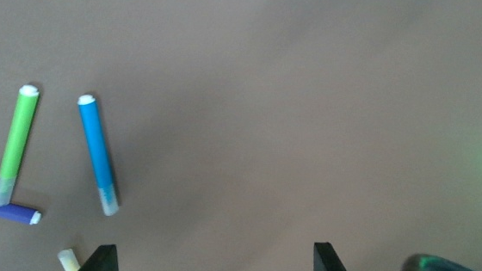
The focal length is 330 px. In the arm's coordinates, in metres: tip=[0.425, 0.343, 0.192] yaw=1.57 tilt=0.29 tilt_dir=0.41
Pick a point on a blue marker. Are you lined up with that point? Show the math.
Blue marker: pixel (99, 152)
Spot straight below the gripper: (202, 114)
Offset right in the image ≈ -0.105 m
Offset up in the image ≈ -0.030 m
Image right, in the arm's axes = (cos(yaw), sin(yaw)) = (cos(1.57), sin(1.57)) = (0.001, 1.000)
Image up, in the arm's axes = (-sin(yaw), cos(yaw)) = (-1.000, 0.001)
Move = offset right × image right + offset up × image up = -0.105 × (0.001, 1.000) + (-0.030) × (-1.000, 0.001) = (0.030, -0.105) m
Target = tip + move = (0.425, 0.343) + (0.030, -0.105) = (0.455, 0.238) m
Length of the move = √(0.030² + (-0.105)²) = 0.109 m
Lined up (within 0.02 m)? 0.109 ≥ 0.02, so no
